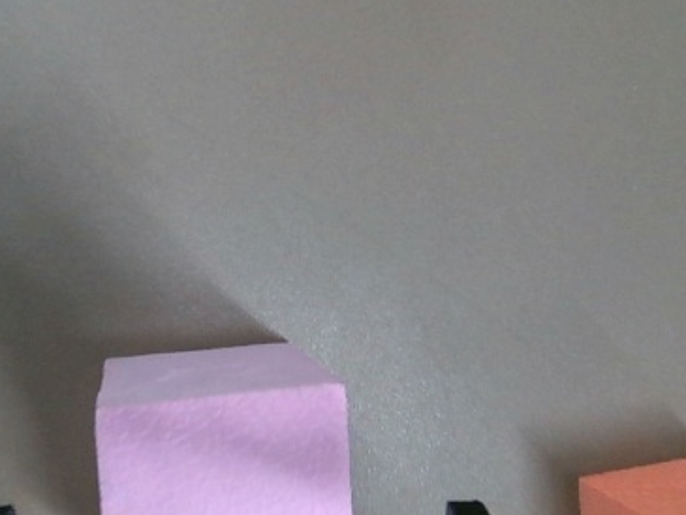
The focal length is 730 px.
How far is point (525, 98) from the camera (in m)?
0.253
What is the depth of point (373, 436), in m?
0.243
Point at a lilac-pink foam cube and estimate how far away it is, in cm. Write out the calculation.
Position in the image: (222, 442)
Endpoints: (102, 509), (350, 491)
Size in the image = sqrt((350 - 102)^2 + (509 - 491)^2) = 249 px
Real size ≈ 5.7 cm
Distance from the camera = focal length * real size / size in the image = 730 * 5.7 / 249 = 16.7 cm
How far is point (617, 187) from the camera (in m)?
0.261
